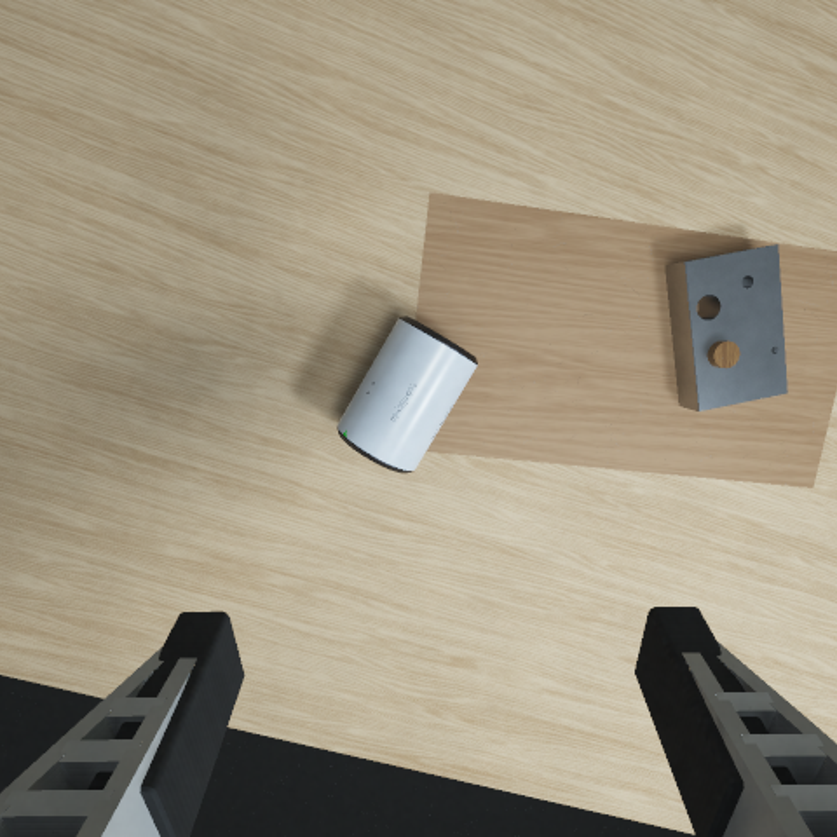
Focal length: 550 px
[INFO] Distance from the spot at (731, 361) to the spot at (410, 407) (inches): 10.9
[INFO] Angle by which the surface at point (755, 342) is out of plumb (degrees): 90
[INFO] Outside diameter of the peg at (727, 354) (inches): 0.9
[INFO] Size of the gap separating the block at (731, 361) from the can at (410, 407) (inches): 7.3
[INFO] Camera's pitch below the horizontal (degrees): 79
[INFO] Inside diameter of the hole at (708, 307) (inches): 0.8
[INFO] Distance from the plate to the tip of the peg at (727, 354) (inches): 0.4
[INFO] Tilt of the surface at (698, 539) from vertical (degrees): 90
